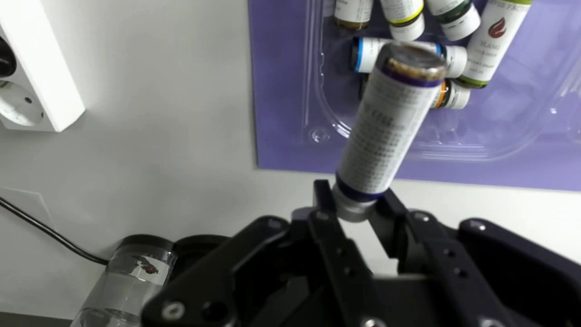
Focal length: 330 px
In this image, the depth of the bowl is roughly 11.2in.
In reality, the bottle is 0.9in wide.
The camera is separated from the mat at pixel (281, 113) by 11.5in.
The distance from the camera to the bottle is 5.0in.
